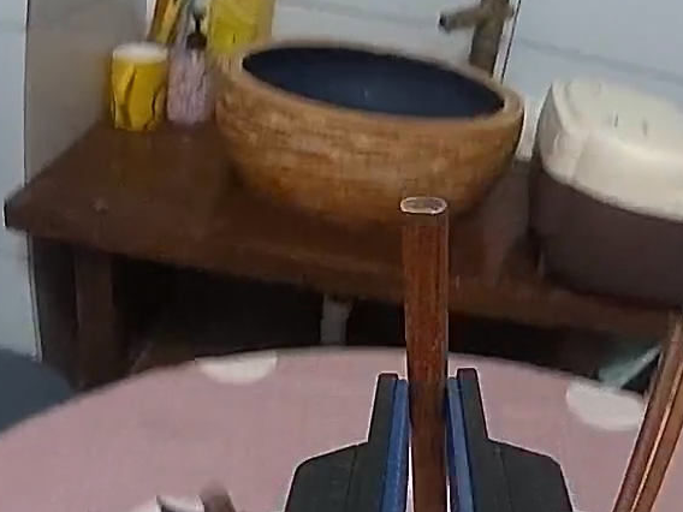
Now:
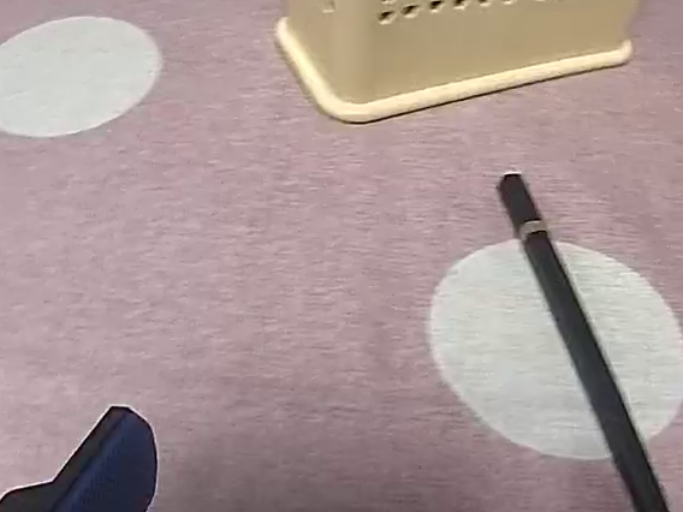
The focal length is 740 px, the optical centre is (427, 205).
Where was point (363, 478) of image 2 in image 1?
out of view
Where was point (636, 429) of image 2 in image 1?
out of view
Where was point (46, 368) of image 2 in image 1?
out of view
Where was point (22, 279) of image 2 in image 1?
out of view
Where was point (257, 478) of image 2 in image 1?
out of view
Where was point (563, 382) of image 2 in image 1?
out of view
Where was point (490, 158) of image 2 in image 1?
out of view
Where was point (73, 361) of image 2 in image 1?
out of view
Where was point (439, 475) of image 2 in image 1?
out of view
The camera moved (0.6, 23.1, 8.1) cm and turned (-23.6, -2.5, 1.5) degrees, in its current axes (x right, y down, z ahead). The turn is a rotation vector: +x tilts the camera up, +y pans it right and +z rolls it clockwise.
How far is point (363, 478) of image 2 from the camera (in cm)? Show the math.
Match in image 1: out of view, so can't triangulate
Depth ≈ 15.8 cm
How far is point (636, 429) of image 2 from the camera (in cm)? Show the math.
Match in image 1: out of view, so can't triangulate
Depth ≈ 17.2 cm
